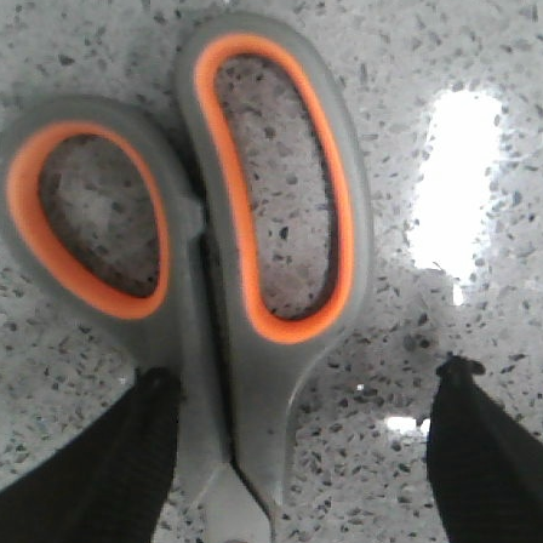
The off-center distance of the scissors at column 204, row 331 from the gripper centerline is 2.1cm to the left.
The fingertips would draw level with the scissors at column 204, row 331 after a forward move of 1.6cm.
